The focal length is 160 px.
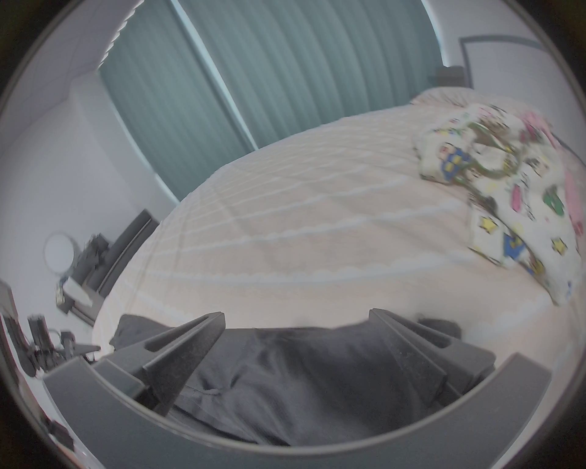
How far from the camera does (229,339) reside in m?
0.144

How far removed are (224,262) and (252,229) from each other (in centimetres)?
8.0

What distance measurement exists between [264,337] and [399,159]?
0.371 m

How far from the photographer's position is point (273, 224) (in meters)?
0.278

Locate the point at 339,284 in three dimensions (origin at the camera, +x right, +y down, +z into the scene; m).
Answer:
(0.048, 0.050, 0.154)

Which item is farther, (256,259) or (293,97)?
(293,97)

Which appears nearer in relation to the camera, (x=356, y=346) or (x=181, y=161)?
(x=356, y=346)

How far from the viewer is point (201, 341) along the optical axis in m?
0.063

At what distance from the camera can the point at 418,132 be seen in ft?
1.049

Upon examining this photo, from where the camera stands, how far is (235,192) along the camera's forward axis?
1.670 feet

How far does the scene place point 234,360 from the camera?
0.121m

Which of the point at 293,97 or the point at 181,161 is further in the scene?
the point at 181,161

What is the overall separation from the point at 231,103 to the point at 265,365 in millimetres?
1721

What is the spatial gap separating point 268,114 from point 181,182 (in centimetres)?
147.2

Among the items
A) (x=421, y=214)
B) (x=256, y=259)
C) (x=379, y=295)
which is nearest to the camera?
(x=379, y=295)

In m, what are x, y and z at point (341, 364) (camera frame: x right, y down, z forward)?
(0.035, 0.092, 0.090)

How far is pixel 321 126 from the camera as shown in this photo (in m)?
0.843

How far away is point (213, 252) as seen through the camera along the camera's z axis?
0.982 ft

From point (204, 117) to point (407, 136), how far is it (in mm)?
1715

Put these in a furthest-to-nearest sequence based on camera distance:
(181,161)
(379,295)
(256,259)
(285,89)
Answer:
(181,161), (285,89), (256,259), (379,295)

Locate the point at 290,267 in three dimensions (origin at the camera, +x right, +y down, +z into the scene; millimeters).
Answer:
(-3, 41, 195)

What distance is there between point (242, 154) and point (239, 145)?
3.72 inches

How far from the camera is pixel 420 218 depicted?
16.0 centimetres
